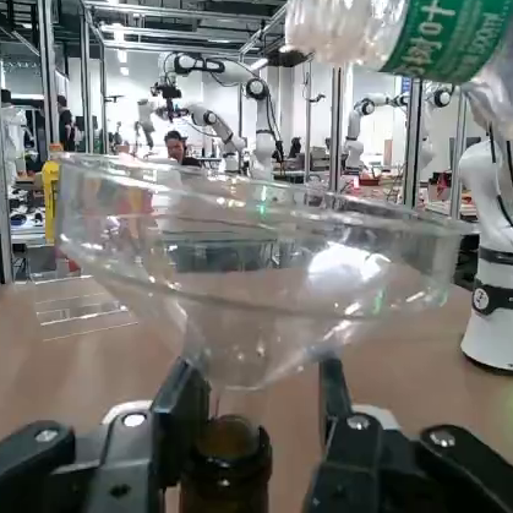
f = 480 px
the dark bottle at <227, 475> lateral offset: left: 0.4 inches
